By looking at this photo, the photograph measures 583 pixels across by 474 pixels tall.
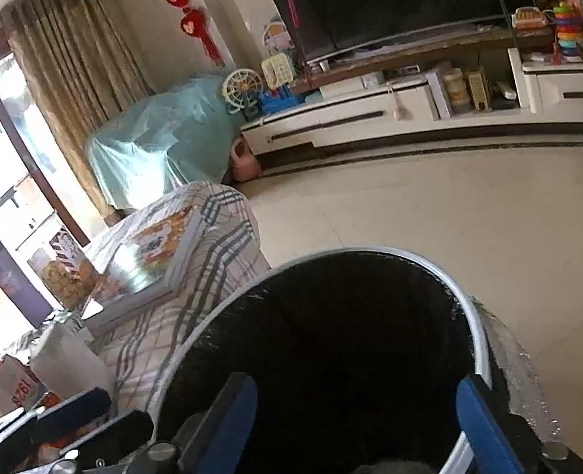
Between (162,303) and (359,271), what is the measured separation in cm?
22.7

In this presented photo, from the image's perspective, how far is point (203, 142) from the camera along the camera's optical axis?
1.983 m

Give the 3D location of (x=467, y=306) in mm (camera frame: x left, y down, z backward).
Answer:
(-81, 31, -153)

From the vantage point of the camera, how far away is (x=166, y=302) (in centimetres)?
35.4

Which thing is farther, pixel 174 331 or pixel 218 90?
pixel 218 90

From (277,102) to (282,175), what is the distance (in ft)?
1.370

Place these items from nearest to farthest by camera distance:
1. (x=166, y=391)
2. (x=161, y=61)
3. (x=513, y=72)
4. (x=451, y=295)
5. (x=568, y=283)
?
1. (x=451, y=295)
2. (x=166, y=391)
3. (x=568, y=283)
4. (x=513, y=72)
5. (x=161, y=61)

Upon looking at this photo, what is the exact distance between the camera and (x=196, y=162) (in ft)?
6.388

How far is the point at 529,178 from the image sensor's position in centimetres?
103.8

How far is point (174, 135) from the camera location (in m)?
1.973

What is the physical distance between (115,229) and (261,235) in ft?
2.837

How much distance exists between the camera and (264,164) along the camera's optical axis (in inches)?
86.66

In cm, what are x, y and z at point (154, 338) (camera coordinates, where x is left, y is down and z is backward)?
(12.8, 8.8, -31.0)

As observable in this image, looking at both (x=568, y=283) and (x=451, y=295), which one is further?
(x=568, y=283)

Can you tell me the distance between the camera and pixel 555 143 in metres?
1.119

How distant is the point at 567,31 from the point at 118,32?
2.987 metres

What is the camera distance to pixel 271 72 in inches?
76.05

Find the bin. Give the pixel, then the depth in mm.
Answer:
[471, 318], 146 mm
